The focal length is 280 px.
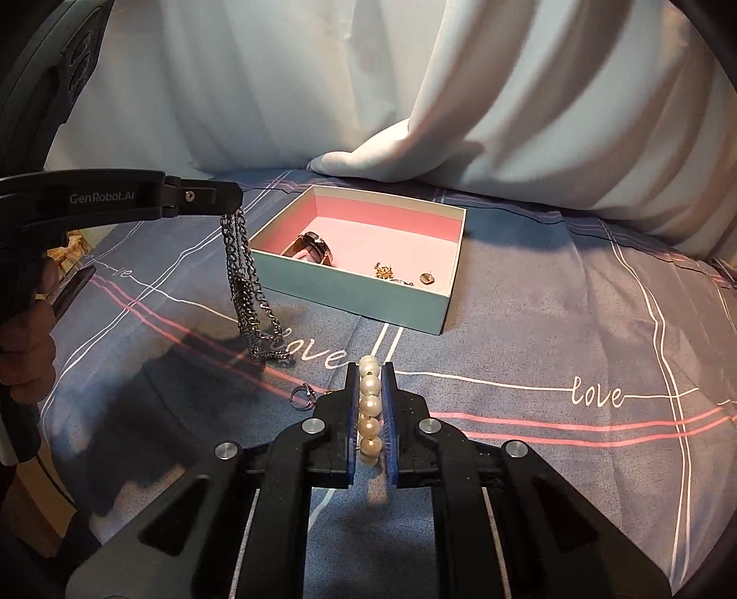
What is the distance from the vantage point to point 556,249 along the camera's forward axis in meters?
0.306

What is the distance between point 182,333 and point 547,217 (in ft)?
1.654

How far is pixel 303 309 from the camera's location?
26.1 centimetres

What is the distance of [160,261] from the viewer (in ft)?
1.129

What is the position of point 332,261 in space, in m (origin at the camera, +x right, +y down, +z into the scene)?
(-0.040, -0.041, 0.315)

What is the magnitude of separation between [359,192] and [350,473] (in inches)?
12.79

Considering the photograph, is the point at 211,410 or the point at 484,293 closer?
the point at 211,410

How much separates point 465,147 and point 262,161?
0.441 metres

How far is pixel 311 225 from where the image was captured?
14.52 inches

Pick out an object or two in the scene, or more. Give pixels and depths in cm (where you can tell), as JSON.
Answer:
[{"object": "pearl strand", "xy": [370, 405]}, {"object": "dark metal chain", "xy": [246, 285]}, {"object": "small silver ring clasp", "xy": [301, 396]}, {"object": "watch", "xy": [313, 249], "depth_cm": 29.2}, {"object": "small square earring", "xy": [428, 278], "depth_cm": 28.8}]

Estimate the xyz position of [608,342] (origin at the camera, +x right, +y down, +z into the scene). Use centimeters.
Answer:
(23.7, 4.3, 20.2)

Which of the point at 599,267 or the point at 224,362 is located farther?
the point at 599,267

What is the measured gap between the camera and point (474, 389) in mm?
193

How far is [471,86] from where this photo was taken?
228 millimetres

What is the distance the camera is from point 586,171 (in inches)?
10.65

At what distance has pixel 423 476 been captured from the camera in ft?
0.202

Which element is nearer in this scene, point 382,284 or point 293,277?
point 382,284

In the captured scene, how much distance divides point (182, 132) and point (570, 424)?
2.625 feet
